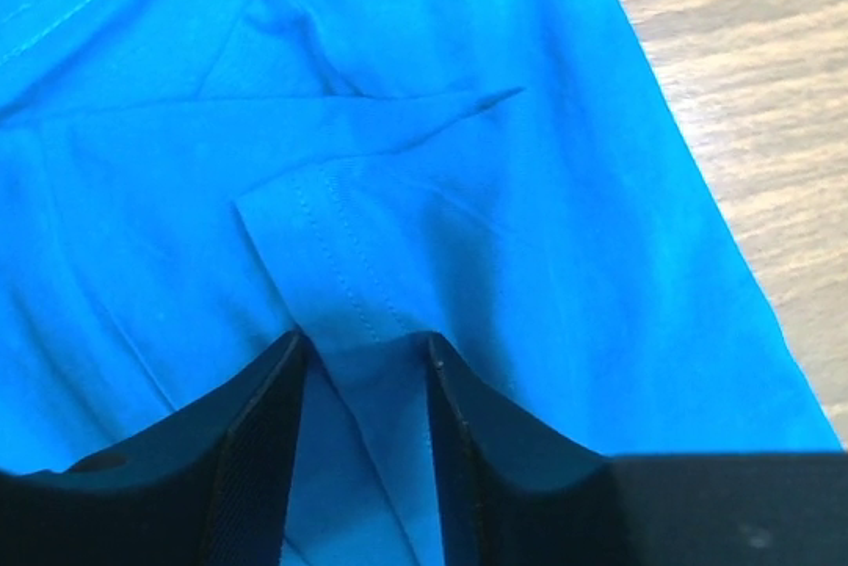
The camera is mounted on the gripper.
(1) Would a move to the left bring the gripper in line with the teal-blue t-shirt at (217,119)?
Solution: yes
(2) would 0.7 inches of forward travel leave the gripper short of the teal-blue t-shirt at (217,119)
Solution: yes
